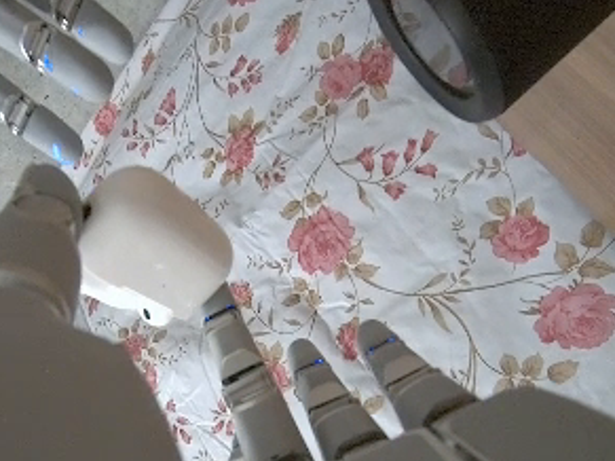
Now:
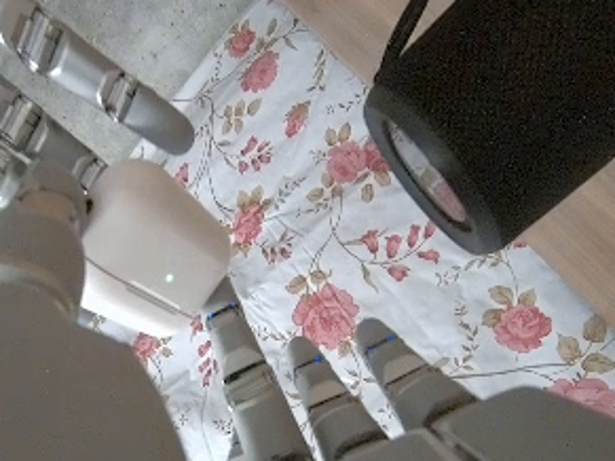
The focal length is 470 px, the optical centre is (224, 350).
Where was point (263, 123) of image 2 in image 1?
[251, 40]
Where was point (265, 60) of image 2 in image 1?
out of view
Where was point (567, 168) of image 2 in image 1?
[575, 10]
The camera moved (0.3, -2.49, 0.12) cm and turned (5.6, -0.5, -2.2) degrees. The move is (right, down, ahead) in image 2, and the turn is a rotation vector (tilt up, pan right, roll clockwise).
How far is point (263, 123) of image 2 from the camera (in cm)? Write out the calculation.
Same point in image 1: (251, 40)
Lens distortion: small, but non-square pixels can throw off triangulation
Depth ≈ 70.2 cm
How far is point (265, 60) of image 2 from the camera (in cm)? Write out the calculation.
Same point in image 1: out of view, so can't triangulate
Depth ≈ 71.1 cm
